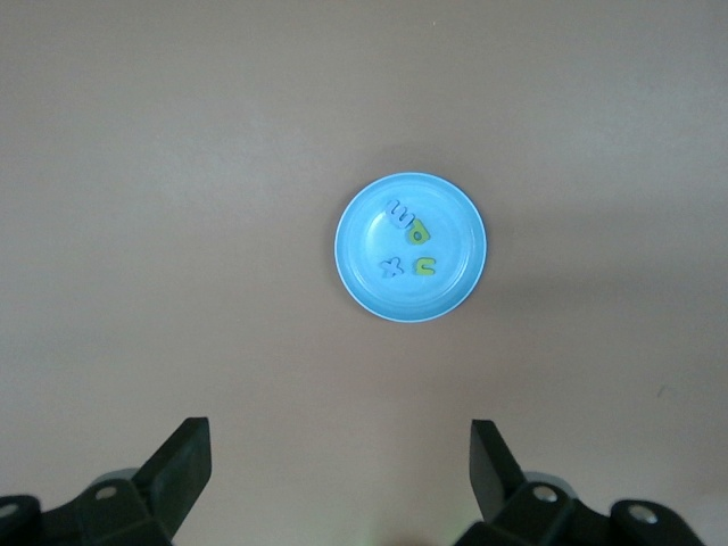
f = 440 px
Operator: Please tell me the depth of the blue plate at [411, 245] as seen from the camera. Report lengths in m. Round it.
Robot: 0.60 meters.
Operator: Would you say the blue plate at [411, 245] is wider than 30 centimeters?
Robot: No.
